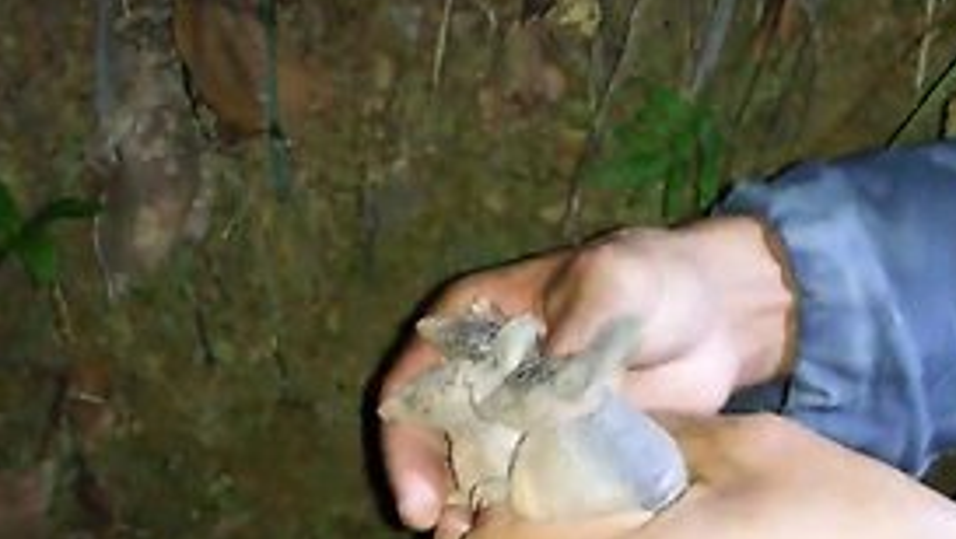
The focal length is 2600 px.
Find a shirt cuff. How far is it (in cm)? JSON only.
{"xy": [842, 320], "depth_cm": 66.9}
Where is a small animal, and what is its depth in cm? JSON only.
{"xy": [541, 421], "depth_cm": 57.6}
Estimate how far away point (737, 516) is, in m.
0.560
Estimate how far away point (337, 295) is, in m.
0.904
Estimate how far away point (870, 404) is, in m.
0.679
